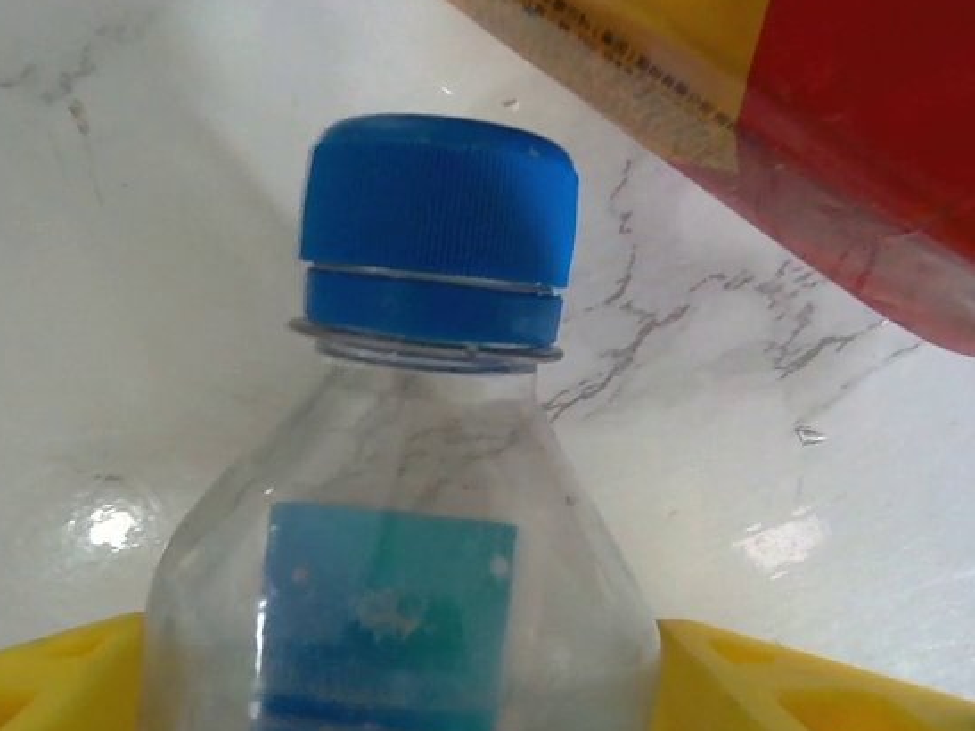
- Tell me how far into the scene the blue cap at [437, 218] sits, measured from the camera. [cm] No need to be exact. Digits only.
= 7
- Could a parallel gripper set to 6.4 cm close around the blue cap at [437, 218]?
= Yes.
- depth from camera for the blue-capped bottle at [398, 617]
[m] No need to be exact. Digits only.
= 0.07
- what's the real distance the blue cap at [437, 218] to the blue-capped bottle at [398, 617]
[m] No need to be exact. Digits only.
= 0.04
